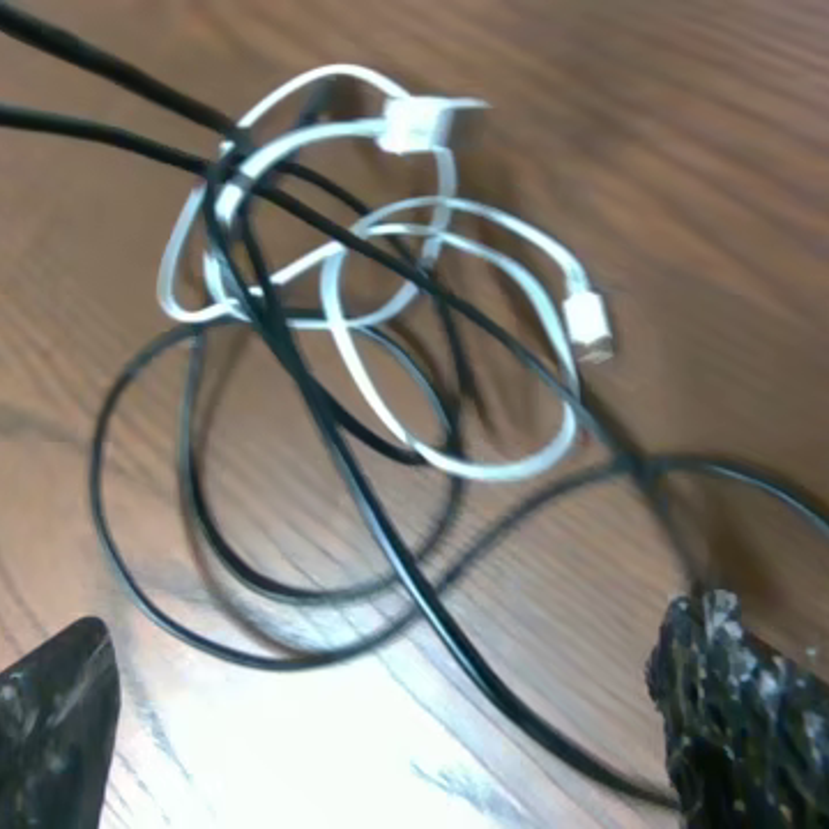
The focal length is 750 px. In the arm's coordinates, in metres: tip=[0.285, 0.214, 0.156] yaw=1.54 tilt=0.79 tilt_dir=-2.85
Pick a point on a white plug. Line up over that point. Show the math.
White plug: at (422, 113)
Going straight down, the gripper lands at: (522, 667)
Gap right in the image ~ -0.027 m
Gap up in the image ~ 0.214 m
Image right, in the arm's axes = (cos(yaw), sin(yaw)) = (cos(1.54), sin(1.54)) = (0.031, 1.000)
Image up, in the arm's axes = (-sin(yaw), cos(yaw)) = (-1.000, 0.031)
Move = gap right * image right + gap up * image up = -0.027 * (0.031, 1.000) + 0.214 * (-1.000, 0.031) = (-0.215, -0.020) m
New position = tip + move = (0.285, 0.214) + (-0.215, -0.020) = (0.070, 0.194) m
Distance to move = sqrt((-0.215)**2 + (-0.020)**2) = 0.216 m
Lined up before the move (within 0.02 m)? 0.216 >= 0.02, so no
